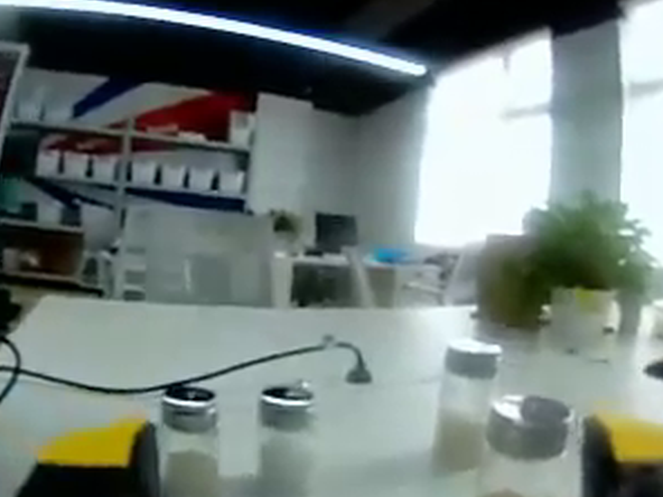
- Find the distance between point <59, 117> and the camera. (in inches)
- 174.0 in.
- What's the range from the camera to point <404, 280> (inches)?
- 128.9 in.
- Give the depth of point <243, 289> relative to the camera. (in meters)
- 1.563 m.
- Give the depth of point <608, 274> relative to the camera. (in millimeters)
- 967 mm.
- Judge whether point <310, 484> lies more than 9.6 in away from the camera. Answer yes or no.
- Yes.
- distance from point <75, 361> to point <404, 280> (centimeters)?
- 281.7 cm.
